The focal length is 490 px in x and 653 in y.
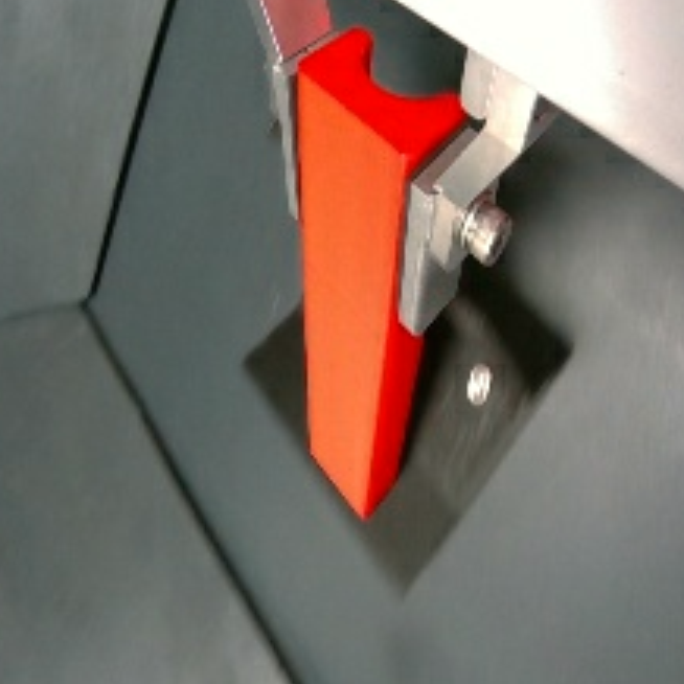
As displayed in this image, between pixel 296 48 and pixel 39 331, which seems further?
pixel 39 331

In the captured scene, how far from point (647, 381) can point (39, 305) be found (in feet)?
1.39

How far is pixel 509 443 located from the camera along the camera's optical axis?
0.21m

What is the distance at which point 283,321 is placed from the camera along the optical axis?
0.883 ft

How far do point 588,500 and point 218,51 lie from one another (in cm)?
27.5

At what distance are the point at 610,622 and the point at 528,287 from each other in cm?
11.2

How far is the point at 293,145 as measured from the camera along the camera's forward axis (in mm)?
145

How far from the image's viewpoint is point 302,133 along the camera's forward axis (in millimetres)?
136

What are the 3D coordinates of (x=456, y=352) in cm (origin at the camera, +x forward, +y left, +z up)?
(22.4, -5.2, -0.4)

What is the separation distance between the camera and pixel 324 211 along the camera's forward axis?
14.4 centimetres

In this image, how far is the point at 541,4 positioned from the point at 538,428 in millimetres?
169

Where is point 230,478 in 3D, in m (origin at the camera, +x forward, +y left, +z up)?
(0.330, 0.075, -0.069)

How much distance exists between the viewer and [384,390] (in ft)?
0.57

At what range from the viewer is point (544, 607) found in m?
0.22

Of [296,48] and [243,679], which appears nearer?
[296,48]

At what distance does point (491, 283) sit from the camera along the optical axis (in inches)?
8.28

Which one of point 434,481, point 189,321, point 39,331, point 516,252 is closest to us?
point 516,252

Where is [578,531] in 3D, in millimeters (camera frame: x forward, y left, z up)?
(208, -102, -61)

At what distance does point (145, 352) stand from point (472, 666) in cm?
27.5

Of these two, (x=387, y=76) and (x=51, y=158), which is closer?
(x=387, y=76)

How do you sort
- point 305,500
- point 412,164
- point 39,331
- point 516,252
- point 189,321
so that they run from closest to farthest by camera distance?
point 412,164, point 516,252, point 305,500, point 189,321, point 39,331

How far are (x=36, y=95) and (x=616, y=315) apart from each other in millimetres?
366

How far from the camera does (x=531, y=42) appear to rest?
0.234 feet
